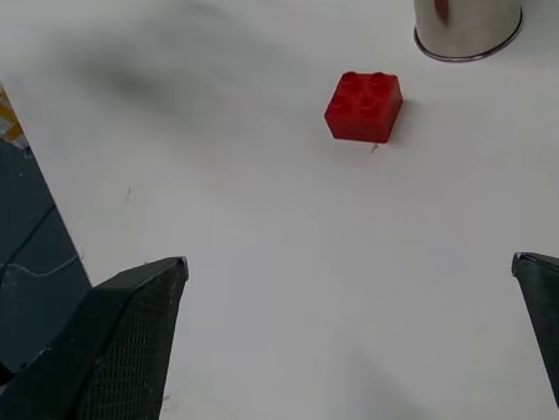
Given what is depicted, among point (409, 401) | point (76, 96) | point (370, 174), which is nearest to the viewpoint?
point (409, 401)

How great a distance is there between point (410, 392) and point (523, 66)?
0.587 ft

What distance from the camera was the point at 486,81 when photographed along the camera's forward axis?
25.6 cm

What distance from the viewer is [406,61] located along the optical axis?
0.283 metres

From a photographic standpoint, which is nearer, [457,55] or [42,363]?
[42,363]

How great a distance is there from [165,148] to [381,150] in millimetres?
140

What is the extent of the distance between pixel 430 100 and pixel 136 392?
232mm

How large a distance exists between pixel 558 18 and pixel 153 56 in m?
0.275

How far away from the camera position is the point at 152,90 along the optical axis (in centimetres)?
35.7

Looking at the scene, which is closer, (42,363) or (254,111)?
(42,363)

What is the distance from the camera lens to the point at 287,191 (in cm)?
26.1

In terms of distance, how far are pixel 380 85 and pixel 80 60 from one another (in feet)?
0.916

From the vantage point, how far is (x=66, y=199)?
0.328m

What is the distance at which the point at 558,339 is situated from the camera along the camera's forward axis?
0.273 ft

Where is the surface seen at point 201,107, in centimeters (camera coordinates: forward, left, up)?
(32.6, 5.1, 6.7)

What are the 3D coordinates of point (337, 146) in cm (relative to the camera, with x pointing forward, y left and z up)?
(26.7, -3.2, 3.5)

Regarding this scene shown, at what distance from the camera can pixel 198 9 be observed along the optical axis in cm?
39.6

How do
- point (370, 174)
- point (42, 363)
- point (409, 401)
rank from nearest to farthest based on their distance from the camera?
point (42, 363) → point (409, 401) → point (370, 174)

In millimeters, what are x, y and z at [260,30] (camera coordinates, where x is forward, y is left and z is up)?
(351, 13, 127)

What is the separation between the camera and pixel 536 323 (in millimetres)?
93

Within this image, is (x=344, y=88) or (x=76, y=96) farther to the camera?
(x=76, y=96)

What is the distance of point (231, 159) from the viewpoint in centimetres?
28.9
